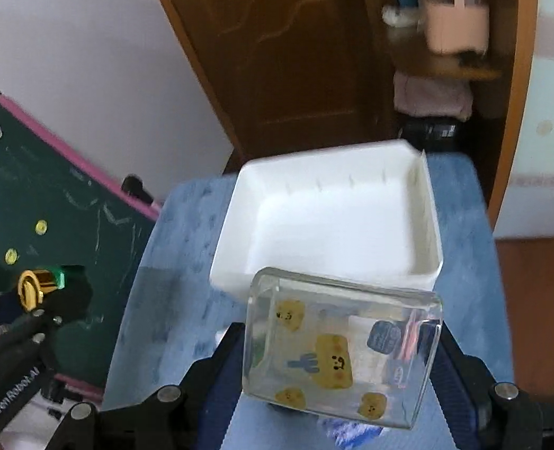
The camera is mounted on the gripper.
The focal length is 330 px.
Prompt: Of the two, the point at (284, 9) and the point at (303, 169), which is closest to the camera?
1. the point at (284, 9)
2. the point at (303, 169)
Response: 2.

Prompt: How far do you reckon the point at (240, 439) is from the point at (518, 85)?
1. 55.9cm
2. 88.8cm
3. 141.0cm
4. 35.2cm
Response: 2.

Prompt: What is the depth value of the point at (472, 386)?
1. 6.5cm
2. 14.2cm
3. 3.0cm
4. 30.8cm
Response: 1.

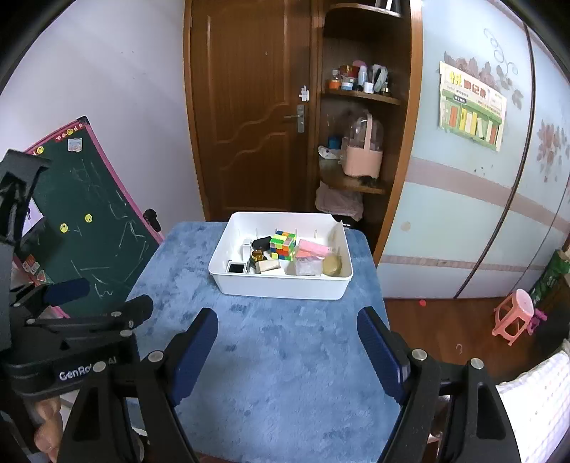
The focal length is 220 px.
Prompt: Of the two, the point at (289, 125) and the point at (189, 407), which is closest to the camera?
1. the point at (189, 407)
2. the point at (289, 125)
Response: 1.

Prompt: How far do you reckon the point at (264, 91) is from the point at (271, 79)?
1. 9.2cm
2. 4.7cm
Response: 1.

Prompt: What is the depth value of the point at (264, 91)?
1. 57.4cm
2. 110.6cm
3. 213.1cm
4. 410.7cm
Response: 2.

